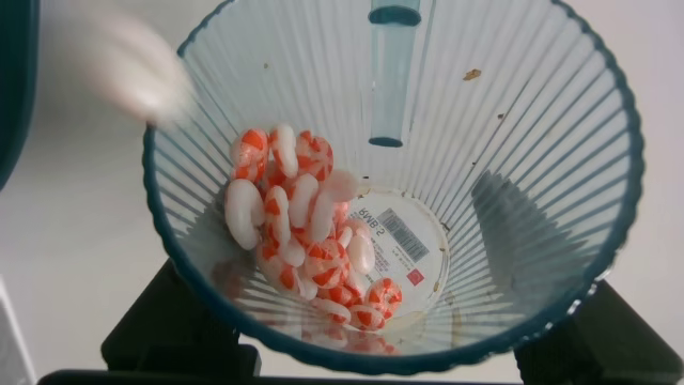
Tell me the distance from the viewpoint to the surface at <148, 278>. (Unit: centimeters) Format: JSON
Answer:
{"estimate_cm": 29.0}
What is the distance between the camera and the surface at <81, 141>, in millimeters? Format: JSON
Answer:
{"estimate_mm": 219}
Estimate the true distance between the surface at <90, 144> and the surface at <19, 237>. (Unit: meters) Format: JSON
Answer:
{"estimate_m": 0.098}
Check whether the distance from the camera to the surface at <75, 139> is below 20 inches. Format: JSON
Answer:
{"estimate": true}
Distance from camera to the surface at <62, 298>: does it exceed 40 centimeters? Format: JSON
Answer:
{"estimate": false}
